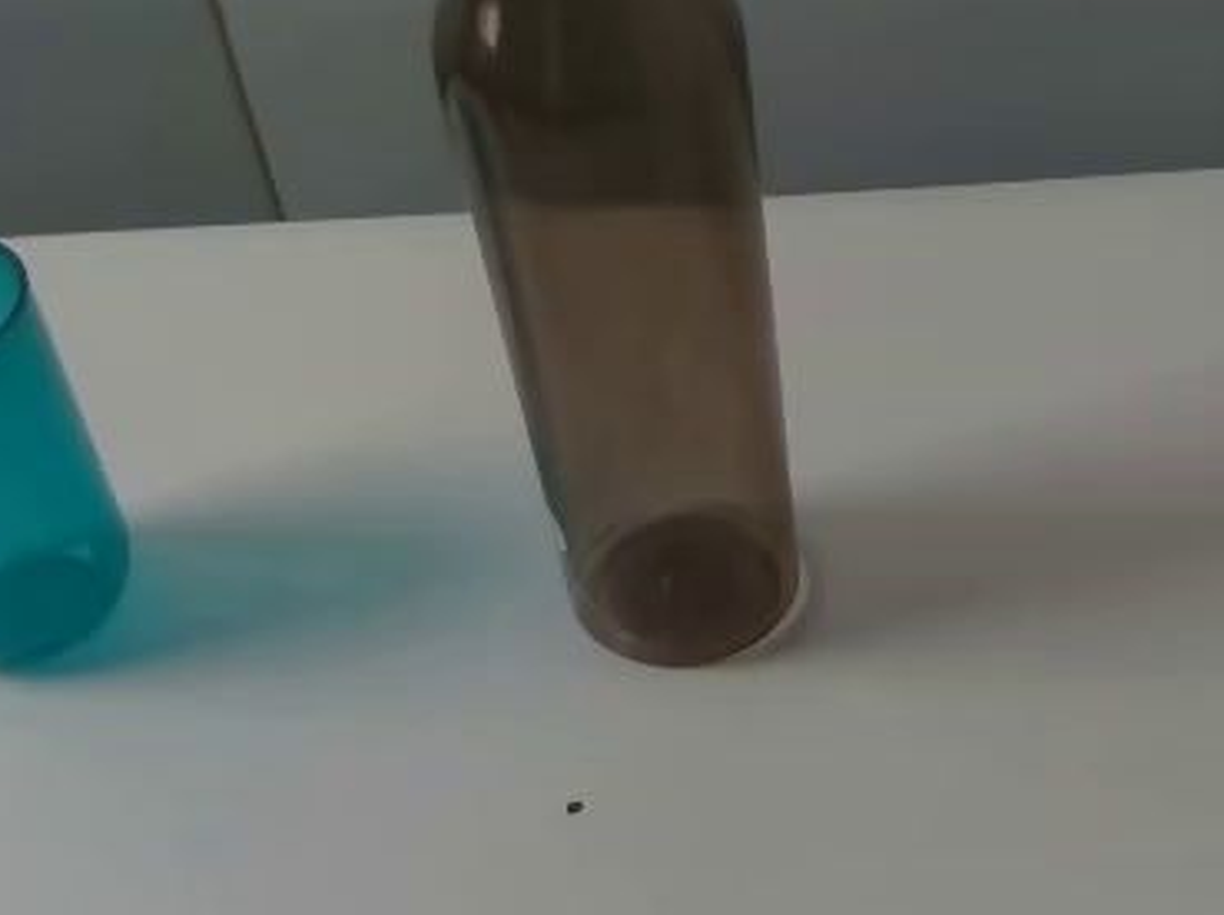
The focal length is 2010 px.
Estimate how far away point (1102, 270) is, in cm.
63.4
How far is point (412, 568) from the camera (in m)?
0.559
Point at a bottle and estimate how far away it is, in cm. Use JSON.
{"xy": [592, 74], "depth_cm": 40.7}
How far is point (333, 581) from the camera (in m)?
0.557
